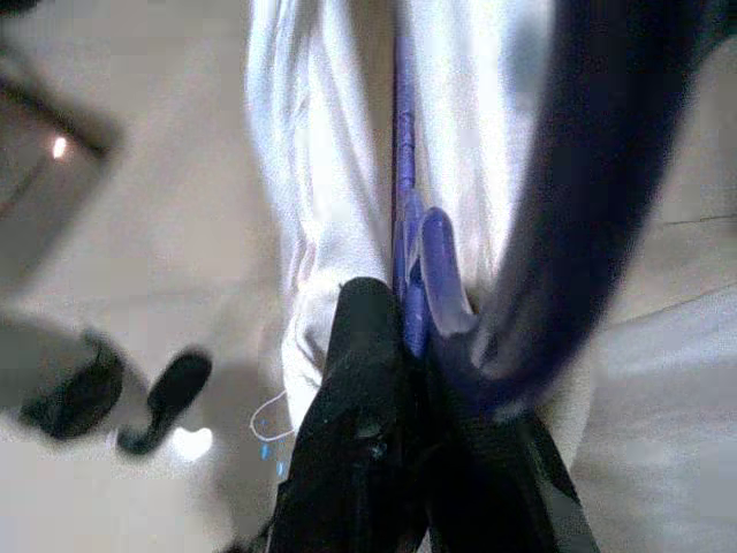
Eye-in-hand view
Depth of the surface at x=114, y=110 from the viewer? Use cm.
90.7 centimeters
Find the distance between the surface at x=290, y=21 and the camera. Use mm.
120 millimeters
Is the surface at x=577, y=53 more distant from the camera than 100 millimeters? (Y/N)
N
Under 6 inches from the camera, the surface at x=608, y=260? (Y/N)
Y
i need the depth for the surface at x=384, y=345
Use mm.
76 millimeters
